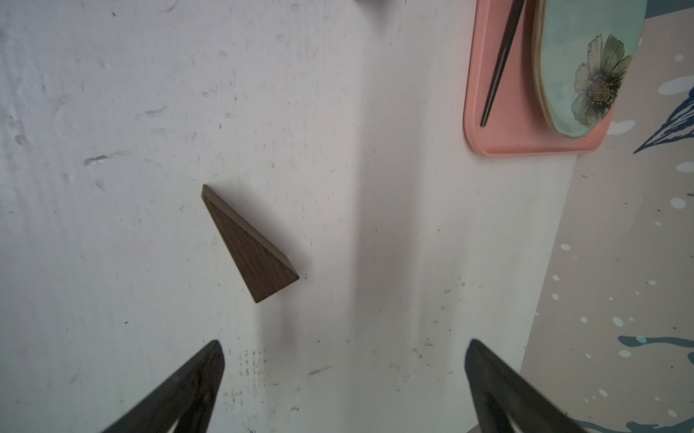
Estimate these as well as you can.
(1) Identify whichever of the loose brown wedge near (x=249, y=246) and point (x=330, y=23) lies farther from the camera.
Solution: Point (x=330, y=23).
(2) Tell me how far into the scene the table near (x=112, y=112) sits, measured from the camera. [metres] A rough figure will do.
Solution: Approx. 0.11 metres.
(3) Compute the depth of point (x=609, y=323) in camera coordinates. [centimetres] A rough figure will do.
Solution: Approx. 34 centimetres.
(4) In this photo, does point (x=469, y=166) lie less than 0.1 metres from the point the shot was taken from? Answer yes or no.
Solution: No.
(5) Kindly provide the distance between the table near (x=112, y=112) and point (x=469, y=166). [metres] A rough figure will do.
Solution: Approx. 0.25 metres.
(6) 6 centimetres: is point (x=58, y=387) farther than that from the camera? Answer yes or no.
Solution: Yes.
